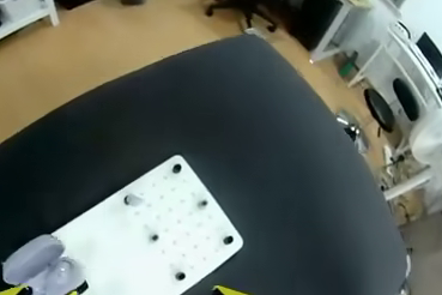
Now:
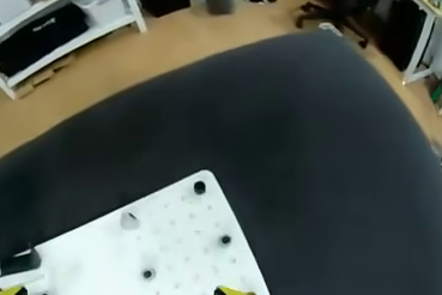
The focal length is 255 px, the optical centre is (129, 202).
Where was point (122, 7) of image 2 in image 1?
[37, 1]
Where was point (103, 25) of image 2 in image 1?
[17, 20]
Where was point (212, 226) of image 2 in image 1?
[191, 195]
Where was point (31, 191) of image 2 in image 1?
[20, 190]
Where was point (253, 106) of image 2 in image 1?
[201, 103]
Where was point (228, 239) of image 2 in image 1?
[205, 203]
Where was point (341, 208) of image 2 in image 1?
[274, 172]
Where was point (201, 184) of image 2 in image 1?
[178, 165]
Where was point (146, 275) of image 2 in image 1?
[154, 238]
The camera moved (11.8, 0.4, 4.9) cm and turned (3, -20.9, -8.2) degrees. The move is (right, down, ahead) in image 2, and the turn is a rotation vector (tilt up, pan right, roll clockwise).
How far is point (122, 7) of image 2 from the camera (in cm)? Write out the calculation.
Same point in image 1: (37, 1)
Lens distortion: too large to triangulate
Estimated depth ~ 142.8 cm
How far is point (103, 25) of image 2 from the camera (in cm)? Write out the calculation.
Same point in image 1: (17, 20)
Lens distortion: too large to triangulate
Estimated depth ~ 152.2 cm
